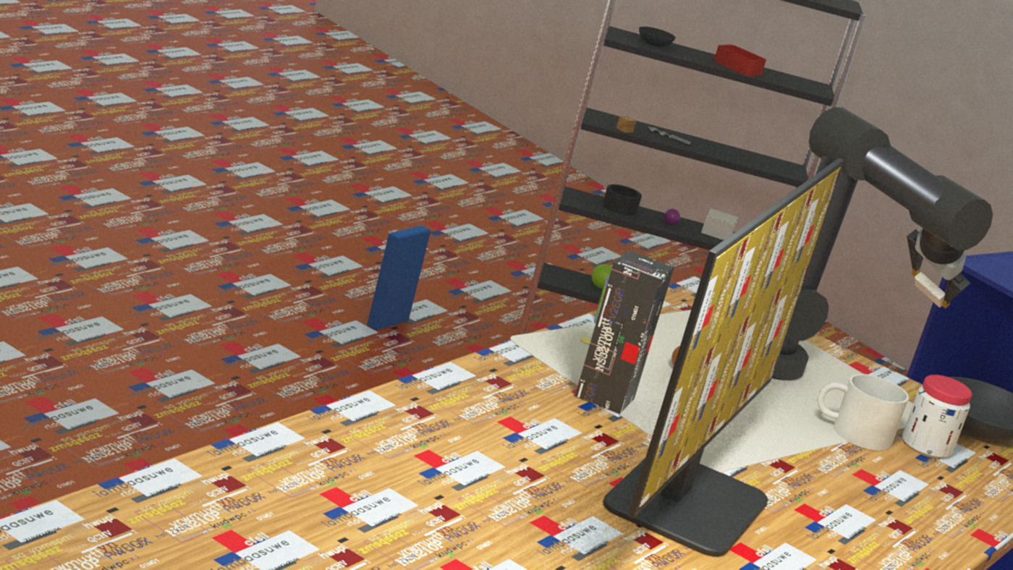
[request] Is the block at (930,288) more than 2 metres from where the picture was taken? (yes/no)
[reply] yes
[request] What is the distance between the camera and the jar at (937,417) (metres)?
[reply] I'd say 2.75 metres.
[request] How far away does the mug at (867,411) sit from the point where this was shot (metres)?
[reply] Approximately 2.73 metres.
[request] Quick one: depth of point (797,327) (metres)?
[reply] It's 2.88 metres away.
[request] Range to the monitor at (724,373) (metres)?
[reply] Approximately 2.34 metres.
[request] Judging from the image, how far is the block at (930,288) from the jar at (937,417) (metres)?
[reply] My estimate is 0.35 metres.
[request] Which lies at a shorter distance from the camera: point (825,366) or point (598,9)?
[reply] Point (825,366).
